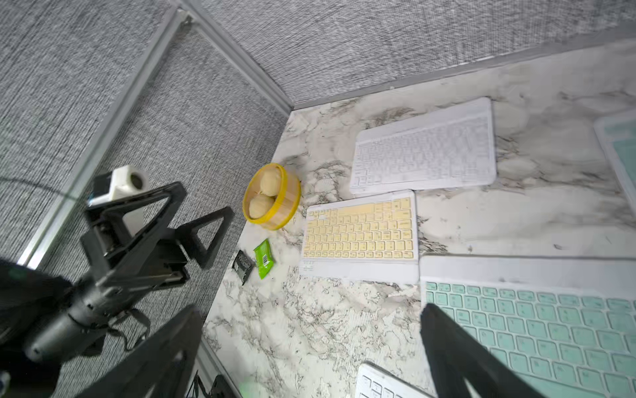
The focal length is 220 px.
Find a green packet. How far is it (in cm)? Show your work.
Position in the image: (264, 258)
Edges: (259, 244), (268, 273)
Apparent span = √((268 − 259)² + (273 − 244)²) = 30 px
Actual span ≈ 8.2 cm
Depth = focal length × actual span ÷ apparent span = 220 × 8.2 ÷ 30 = 60.1 cm
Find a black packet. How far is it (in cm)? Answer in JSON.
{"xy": [243, 265], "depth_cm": 63.0}
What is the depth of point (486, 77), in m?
0.413
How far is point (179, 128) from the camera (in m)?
0.607
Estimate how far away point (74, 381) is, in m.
0.519
